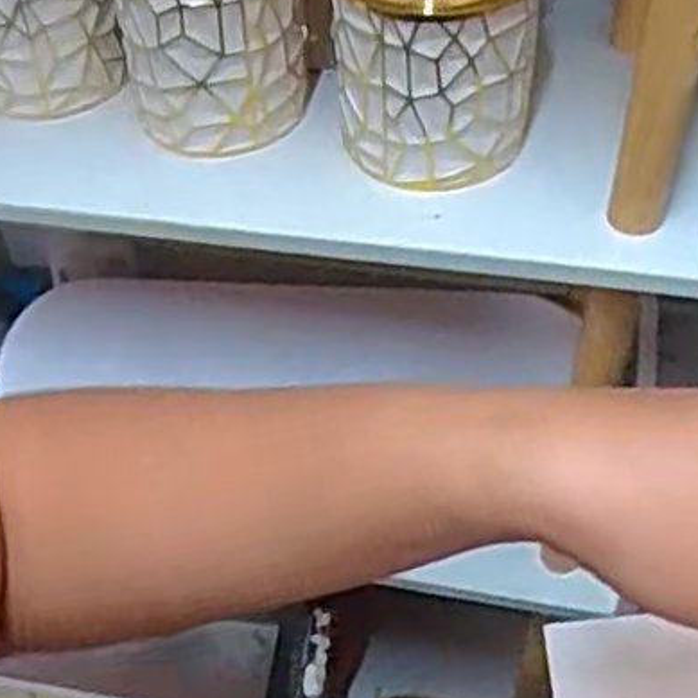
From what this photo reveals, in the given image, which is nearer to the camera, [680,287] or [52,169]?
[680,287]

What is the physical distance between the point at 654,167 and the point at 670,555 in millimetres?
297

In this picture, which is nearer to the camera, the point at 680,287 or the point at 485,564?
the point at 680,287

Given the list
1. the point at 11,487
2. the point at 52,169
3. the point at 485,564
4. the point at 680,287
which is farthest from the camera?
the point at 485,564

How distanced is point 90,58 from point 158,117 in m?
0.067

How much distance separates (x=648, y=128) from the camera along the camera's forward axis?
1.736 ft

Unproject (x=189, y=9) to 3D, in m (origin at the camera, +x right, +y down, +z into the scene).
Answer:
(-0.080, -0.170, 0.565)

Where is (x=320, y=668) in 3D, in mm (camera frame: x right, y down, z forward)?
(-23, 245, 905)

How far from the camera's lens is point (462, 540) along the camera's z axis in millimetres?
322

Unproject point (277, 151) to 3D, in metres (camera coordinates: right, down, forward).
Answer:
(-0.040, -0.110, 0.633)

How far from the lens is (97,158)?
0.634 m

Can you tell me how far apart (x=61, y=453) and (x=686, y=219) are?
34.5 cm

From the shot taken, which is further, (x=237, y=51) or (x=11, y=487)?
(x=237, y=51)

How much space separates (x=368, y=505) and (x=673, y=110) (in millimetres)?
290

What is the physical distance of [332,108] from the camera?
0.659m

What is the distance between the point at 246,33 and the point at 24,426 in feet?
0.929

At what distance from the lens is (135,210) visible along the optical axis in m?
0.594

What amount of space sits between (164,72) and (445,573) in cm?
38.3

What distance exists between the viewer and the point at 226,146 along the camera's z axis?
0.623 meters

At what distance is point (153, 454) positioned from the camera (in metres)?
0.358

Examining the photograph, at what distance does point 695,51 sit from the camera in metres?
0.506

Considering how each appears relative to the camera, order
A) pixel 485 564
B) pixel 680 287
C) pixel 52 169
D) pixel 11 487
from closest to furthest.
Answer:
pixel 11 487 < pixel 680 287 < pixel 52 169 < pixel 485 564

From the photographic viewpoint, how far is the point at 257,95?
1.990 feet
